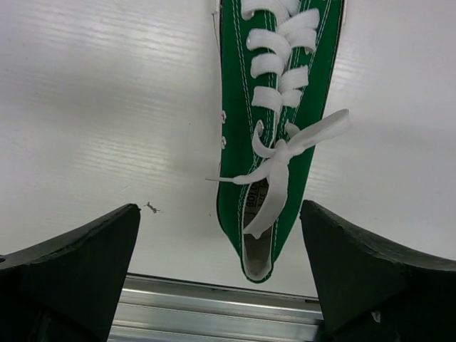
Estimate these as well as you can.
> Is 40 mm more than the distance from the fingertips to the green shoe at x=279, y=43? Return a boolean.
False
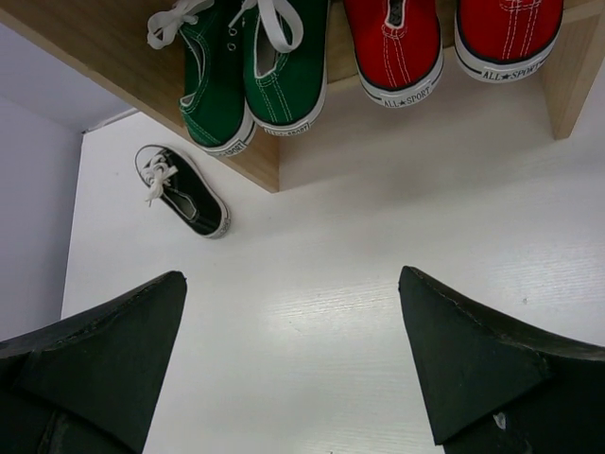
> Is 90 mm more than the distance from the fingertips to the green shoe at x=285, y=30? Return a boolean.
False
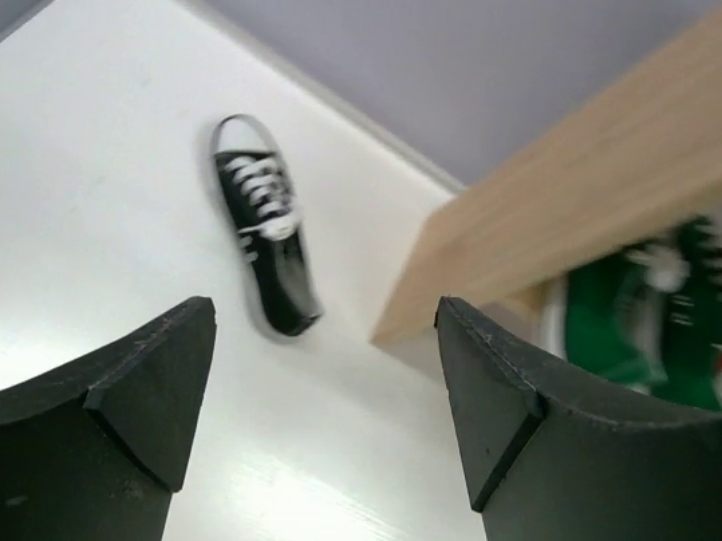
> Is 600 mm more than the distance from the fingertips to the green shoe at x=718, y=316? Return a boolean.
True
